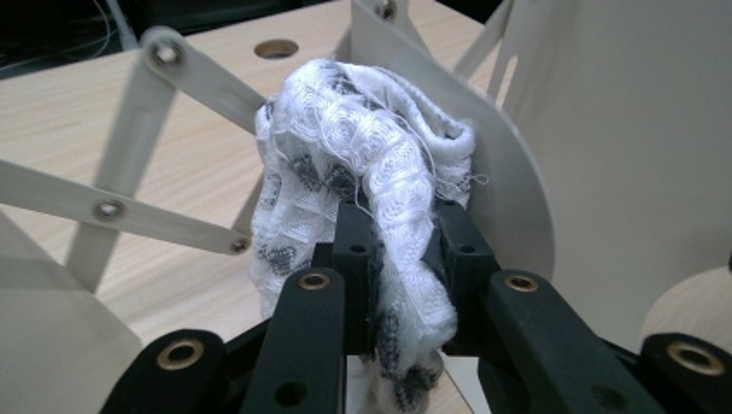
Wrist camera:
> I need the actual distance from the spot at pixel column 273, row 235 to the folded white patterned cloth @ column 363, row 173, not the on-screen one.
3.5 centimetres
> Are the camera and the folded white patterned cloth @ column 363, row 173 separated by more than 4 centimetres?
yep
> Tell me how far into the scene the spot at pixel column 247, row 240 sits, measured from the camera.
17.8 centimetres
